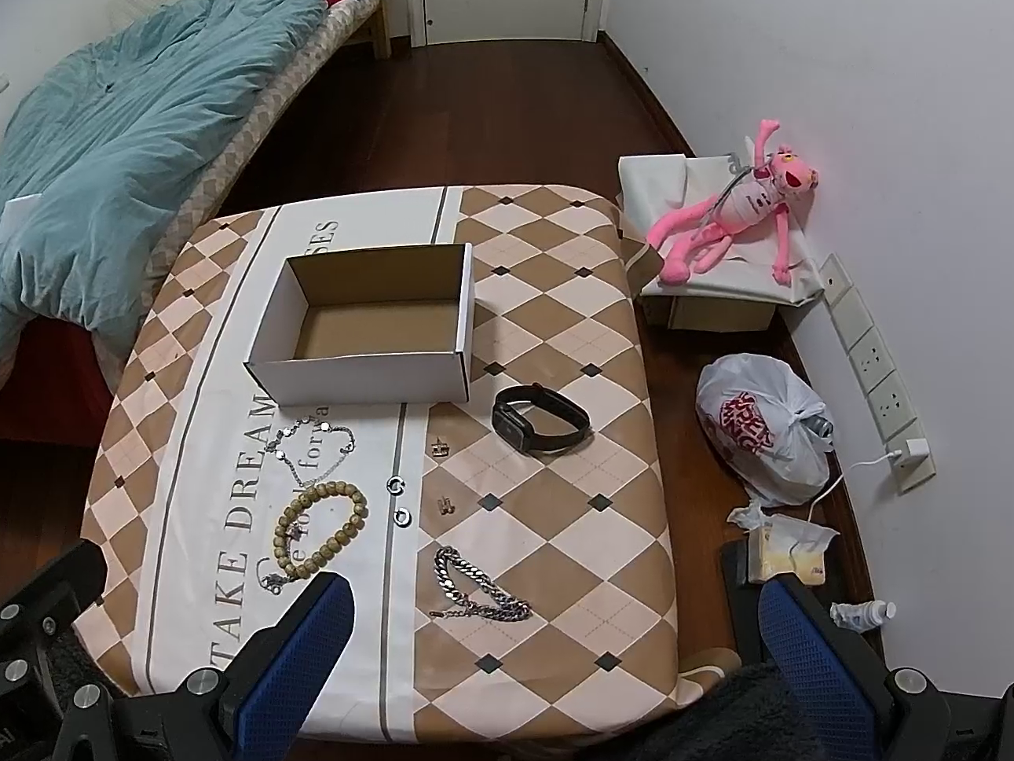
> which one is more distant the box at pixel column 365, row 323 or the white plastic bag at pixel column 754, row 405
the white plastic bag
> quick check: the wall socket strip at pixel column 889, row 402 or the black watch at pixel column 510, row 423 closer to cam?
the black watch
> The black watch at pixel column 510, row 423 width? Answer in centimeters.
about 7.7 cm
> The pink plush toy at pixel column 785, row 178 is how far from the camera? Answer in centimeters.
about 72.2 cm
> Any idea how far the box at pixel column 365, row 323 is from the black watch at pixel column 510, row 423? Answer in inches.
about 7.4 in
